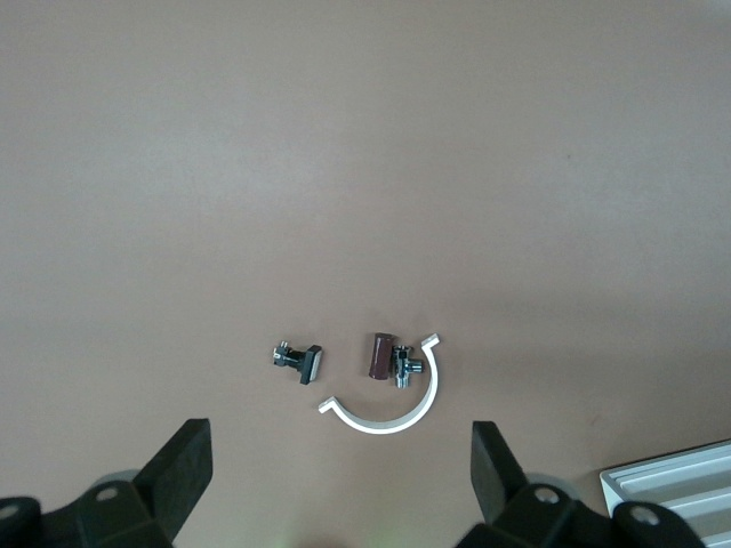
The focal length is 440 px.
In camera coordinates, pixel (611, 485) has a depth of 61 centimetres.
The Euclidean distance from pixel (483, 103) to pixel (650, 380) measures 46 centimetres.
Pixel (219, 22) appears at a camera distance of 58 centimetres.
distance from pixel (219, 22) to pixel (14, 249) is roughly 43 centimetres
The camera is separated from pixel (650, 380) by 64 centimetres.
In this image, the depth of pixel (483, 103) is roughly 59 centimetres.
In camera coordinates, pixel (17, 428) has a depth of 66 centimetres.
The camera is separated from pixel (459, 65) by 59 centimetres.
